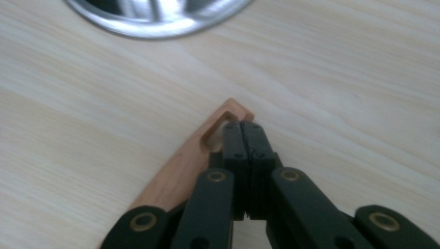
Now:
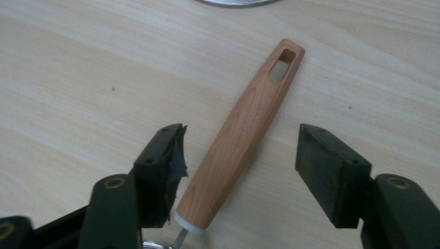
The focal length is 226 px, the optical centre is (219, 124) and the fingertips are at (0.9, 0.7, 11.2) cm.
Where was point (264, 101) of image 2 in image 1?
[189, 170]
